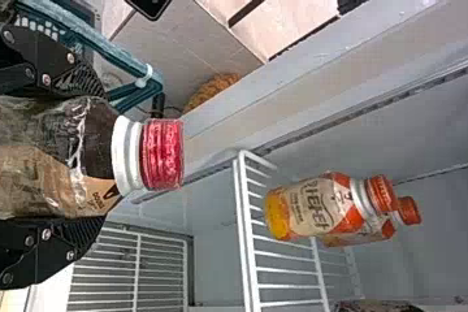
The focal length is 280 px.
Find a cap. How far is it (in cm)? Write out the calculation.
Pixel: (161, 156)
Opposite edges: (161, 120), (161, 189)
Size in pixels = 189 - 120 = 69 px
True size ≈ 3.8 cm
Depth = focal length × true size / size in pixels = 280 × 3.8 / 69 = 15.4 cm
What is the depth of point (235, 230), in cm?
73.9
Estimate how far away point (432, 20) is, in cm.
20.6
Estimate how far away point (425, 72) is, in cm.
25.1
